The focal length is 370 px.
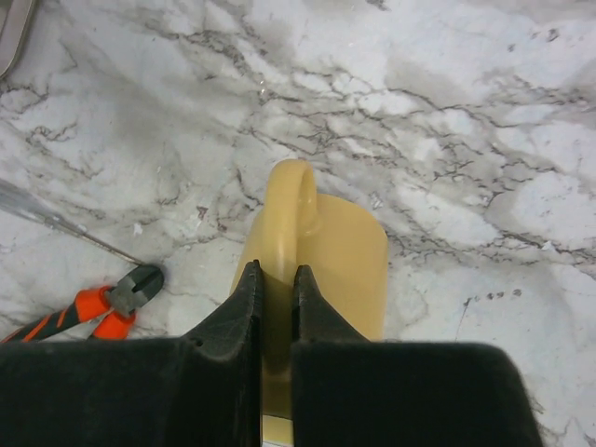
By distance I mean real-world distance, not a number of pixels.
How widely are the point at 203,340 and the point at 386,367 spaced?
5.2cm

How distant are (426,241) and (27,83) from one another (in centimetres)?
27.8

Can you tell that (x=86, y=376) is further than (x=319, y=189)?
No

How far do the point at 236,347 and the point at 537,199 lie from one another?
24.6 centimetres

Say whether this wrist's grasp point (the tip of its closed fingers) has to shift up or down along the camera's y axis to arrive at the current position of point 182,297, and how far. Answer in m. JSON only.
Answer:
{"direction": "down", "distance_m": 0.031}

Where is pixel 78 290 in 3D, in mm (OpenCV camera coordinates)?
(-157, 45, 256)

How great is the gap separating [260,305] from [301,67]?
172 mm

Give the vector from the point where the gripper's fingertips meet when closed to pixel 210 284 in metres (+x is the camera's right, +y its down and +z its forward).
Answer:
(-0.057, 0.021, 0.106)

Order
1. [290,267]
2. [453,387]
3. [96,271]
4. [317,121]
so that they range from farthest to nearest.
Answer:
[96,271]
[317,121]
[290,267]
[453,387]

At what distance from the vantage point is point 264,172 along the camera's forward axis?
0.782 feet

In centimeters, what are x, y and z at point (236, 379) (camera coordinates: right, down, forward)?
(-1.1, 2.6, 6.1)

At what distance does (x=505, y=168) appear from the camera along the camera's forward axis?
23.7cm

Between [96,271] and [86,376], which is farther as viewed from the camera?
[96,271]

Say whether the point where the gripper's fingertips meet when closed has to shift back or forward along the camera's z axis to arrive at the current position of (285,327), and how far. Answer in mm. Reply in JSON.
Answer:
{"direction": "back", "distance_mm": 28}

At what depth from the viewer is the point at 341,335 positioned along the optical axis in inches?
3.12

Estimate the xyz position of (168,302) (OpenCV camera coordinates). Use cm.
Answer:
(-9.4, 5.4, 25.8)

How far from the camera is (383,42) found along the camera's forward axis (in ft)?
0.726

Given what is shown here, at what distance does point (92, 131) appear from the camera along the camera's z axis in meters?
0.233

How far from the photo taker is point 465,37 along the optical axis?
0.220 metres

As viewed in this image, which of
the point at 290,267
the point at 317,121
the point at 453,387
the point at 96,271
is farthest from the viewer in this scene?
the point at 96,271

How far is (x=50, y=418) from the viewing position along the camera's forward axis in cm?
3.0

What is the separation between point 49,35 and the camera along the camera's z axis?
22.1 centimetres

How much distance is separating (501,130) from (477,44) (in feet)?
0.182

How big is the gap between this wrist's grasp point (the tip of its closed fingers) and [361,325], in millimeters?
40

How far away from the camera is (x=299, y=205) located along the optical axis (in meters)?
0.153

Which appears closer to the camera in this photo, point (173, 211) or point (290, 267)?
point (290, 267)

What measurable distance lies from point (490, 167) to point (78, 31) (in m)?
0.273
